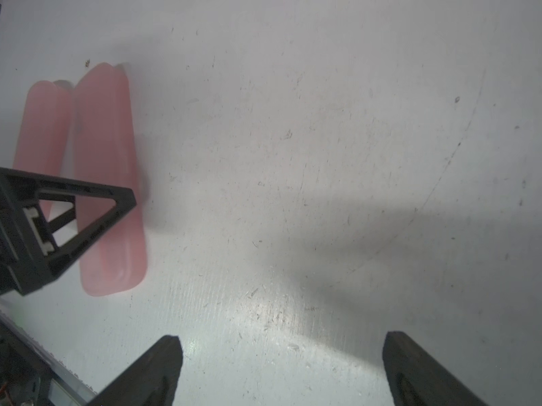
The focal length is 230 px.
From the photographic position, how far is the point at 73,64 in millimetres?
265

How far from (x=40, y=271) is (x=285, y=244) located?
5.93 inches

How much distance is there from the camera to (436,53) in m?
0.14

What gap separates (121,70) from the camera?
0.23m

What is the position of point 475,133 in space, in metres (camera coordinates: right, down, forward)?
(0.105, -0.033, 0.124)

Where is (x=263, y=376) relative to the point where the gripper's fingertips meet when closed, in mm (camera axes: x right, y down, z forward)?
(-5, 54, 54)

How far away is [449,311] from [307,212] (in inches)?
3.36

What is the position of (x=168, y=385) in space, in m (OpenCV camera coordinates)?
(-0.039, 0.065, 0.083)

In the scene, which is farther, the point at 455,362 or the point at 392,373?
the point at 455,362

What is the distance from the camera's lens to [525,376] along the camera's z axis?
10.5 centimetres

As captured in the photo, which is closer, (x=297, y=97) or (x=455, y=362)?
(x=455, y=362)

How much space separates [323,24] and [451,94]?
9.1cm

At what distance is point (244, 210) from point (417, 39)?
14.3 centimetres

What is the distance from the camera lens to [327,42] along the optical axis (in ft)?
0.52

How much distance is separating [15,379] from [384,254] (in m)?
0.40

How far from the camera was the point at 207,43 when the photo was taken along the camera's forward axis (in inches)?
7.68

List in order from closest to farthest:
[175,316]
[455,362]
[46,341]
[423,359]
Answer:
[423,359] < [455,362] < [175,316] < [46,341]

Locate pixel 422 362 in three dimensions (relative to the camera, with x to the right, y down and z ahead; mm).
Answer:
(46, 46, 71)

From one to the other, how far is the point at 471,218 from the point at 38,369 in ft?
1.32

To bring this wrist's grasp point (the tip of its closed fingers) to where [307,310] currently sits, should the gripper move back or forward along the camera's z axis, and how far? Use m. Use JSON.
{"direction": "forward", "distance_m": 0.049}

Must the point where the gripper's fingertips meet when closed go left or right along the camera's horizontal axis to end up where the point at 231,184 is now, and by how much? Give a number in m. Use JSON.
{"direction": "left", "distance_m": 0.030}

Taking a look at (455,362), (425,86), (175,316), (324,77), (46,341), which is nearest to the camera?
(455,362)

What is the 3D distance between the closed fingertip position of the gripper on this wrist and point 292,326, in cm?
5.6

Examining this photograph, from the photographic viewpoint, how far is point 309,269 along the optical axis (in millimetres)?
144

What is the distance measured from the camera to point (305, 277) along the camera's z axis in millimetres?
144

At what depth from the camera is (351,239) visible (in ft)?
0.45

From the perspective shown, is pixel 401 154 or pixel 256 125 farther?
pixel 256 125
